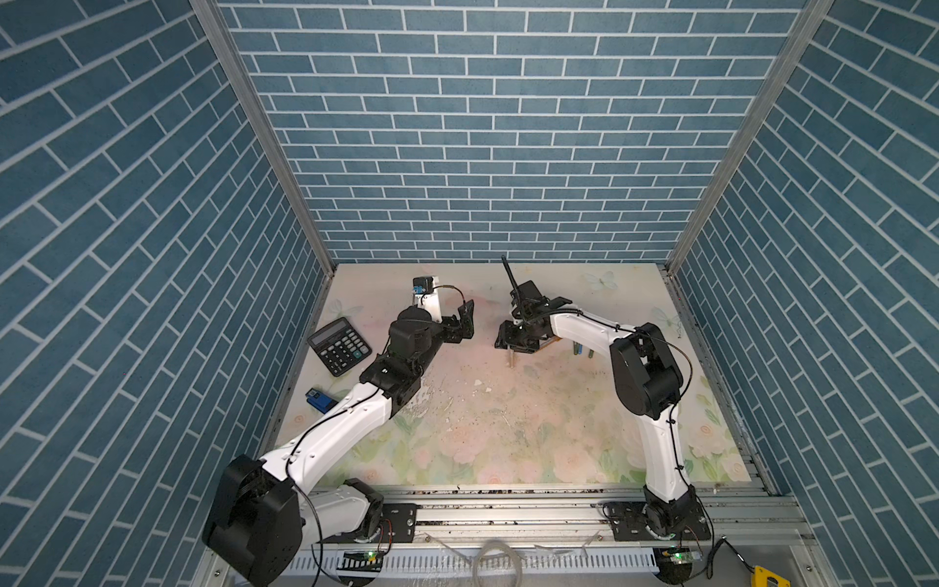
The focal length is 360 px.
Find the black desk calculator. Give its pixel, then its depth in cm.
(342, 349), 100.4 cm
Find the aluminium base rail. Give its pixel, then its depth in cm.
(499, 531), 74.7 cm
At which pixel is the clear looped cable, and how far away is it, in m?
(496, 541), 0.751 m
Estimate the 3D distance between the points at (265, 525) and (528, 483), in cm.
55.7
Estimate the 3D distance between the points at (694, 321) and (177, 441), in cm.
134.2
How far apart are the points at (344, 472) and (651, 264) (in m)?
1.125
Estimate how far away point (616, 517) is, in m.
0.756
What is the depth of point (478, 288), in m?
1.174
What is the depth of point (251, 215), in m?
0.866
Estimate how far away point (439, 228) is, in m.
1.153
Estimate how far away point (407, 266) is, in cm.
124.0
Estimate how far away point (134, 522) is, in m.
0.573
